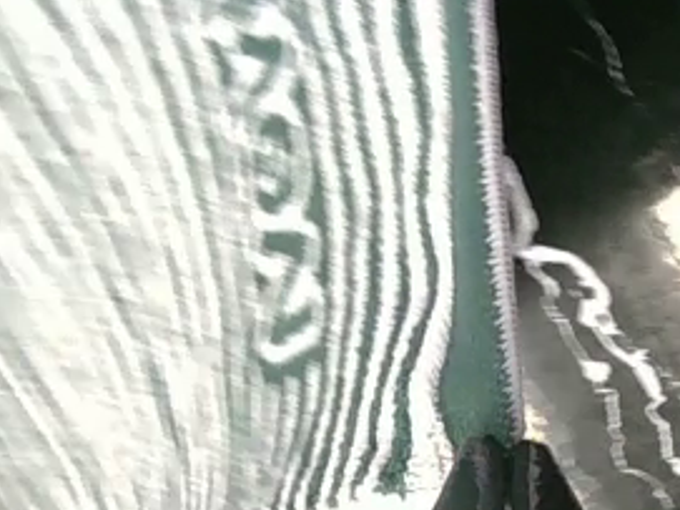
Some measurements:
(1) please estimate depth for the spot at pixel (124, 76)
Use a full sentence.
Solution: The z-distance from the camera to the spot at pixel (124, 76) is 0.318 meters.
(2) Checking: how far is the spot at pixel (523, 149) from my camera right now? Use a full sentence.
Solution: Relative to the camera, the spot at pixel (523, 149) sits at a depth of 0.270 meters.
(3) What is the depth value of the spot at pixel (304, 458)? Use a full sentence.
Solution: From where the picture was taken, the spot at pixel (304, 458) is about 0.351 meters away.
(4) Can you see whether the spot at pixel (302, 508) or the spot at pixel (553, 292) is farther from the camera? Use a full sentence.
Solution: Depth comparison of the spot at pixel (302, 508) and the spot at pixel (553, 292): the farther is the spot at pixel (302, 508).
(5) Find the depth of the spot at pixel (324, 129). Use a full sentence.
Solution: Along the camera's viewing axis, the spot at pixel (324, 129) is 0.297 meters out.
(6) Could you tell me how far apart the spot at pixel (324, 129) and the spot at pixel (553, 292) really are? Reply in plain English.
Solution: Straight-line distance, the spot at pixel (324, 129) to the spot at pixel (553, 292): 0.082 meters.
